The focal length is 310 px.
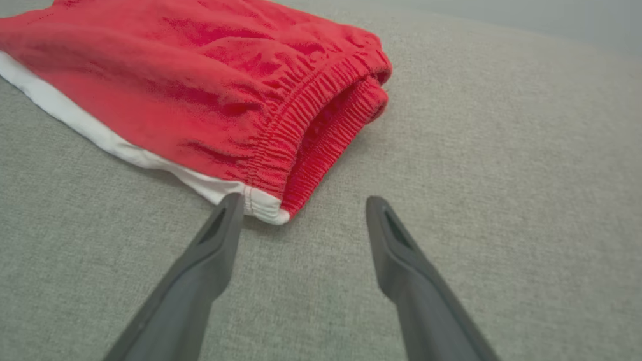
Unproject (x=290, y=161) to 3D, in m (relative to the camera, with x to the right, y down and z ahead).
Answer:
(-0.013, -0.008, 0.127)

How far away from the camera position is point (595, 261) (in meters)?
0.15

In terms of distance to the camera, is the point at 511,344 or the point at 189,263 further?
the point at 511,344

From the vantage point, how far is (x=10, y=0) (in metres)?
0.29

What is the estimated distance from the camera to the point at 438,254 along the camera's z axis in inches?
5.95

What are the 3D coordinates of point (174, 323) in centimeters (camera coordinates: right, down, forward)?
(-3.0, 2.9, 6.1)

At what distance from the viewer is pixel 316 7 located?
33.3 centimetres

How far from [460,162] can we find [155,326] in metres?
0.18

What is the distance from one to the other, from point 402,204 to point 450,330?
0.10 metres

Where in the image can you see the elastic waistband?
(309, 145)

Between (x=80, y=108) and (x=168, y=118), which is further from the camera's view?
(x=80, y=108)

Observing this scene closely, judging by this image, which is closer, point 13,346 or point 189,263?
point 189,263

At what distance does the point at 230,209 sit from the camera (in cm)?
9.3

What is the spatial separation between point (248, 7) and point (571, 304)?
0.27 m

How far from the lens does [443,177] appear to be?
18.0 cm

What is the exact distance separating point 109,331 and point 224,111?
0.10 metres

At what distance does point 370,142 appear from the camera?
191mm

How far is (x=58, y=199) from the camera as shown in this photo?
150mm
